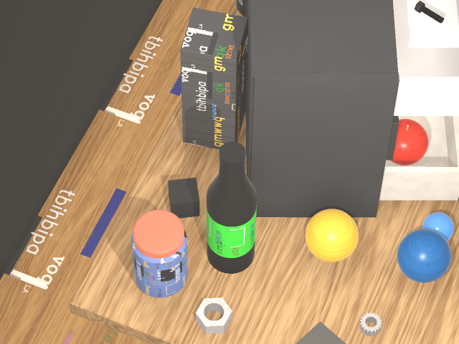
The nut @ column 214, row 306 lies at roughly 6.3 ft from the camera.
The jar @ column 159, row 254 has a depth from the camera of 6.1 ft.
Measured from the camera, the bottle @ column 231, row 213 is 6.1 ft away.
The camera is separated from the gear @ column 373, row 319 by 6.3 ft.
